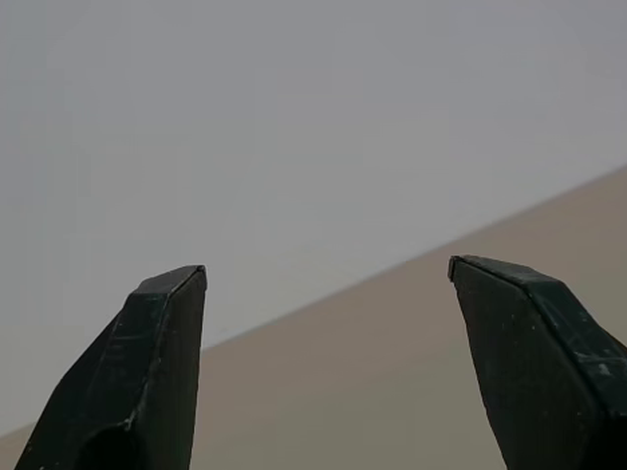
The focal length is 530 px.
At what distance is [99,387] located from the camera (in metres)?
0.06

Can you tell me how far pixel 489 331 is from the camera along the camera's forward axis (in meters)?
0.09

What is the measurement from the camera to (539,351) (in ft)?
0.25

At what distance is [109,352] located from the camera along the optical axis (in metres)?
0.07

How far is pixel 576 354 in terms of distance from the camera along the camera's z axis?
0.07 meters

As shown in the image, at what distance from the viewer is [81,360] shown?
6.6 centimetres

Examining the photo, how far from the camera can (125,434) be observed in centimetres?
5.9

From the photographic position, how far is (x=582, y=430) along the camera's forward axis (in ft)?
0.22

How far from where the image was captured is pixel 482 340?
95 millimetres
